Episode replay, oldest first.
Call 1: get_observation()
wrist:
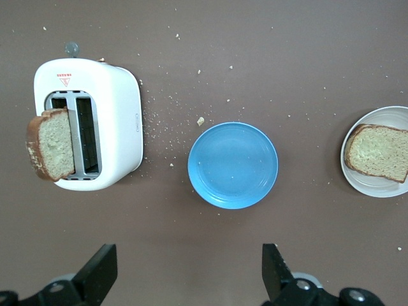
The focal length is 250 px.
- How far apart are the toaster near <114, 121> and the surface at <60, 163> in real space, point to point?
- ~10.6 centimeters.
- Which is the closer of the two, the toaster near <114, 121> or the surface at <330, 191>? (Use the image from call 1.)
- The toaster near <114, 121>.
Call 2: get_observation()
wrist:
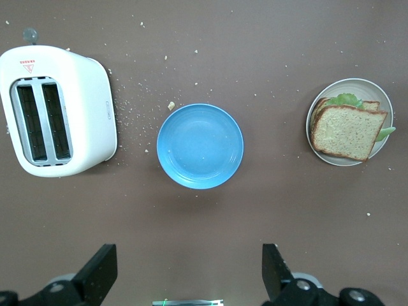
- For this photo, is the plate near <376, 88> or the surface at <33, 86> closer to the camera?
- The surface at <33, 86>.
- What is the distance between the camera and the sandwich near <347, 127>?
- ~51.9 centimeters.
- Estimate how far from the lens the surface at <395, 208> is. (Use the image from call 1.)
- ~56.9 centimeters.
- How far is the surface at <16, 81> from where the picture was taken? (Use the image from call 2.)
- ~40.0 centimeters.
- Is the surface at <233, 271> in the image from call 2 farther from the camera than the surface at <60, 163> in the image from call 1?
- Yep.
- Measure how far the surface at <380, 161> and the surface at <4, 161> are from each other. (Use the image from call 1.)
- ~86.8 centimeters.
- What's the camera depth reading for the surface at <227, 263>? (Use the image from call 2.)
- ~65.3 centimeters.
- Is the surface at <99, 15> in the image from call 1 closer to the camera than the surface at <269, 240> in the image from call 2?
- Yep.
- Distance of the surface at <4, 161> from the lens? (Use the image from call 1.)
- ~59.5 centimeters.
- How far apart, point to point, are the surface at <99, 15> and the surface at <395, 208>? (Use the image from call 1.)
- ~78.6 centimeters.
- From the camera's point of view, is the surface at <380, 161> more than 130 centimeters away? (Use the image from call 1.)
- Nope.
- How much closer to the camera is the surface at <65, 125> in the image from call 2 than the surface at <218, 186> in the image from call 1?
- 16.0 centimeters.
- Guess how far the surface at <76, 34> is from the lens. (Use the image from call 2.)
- ~53.4 centimeters.
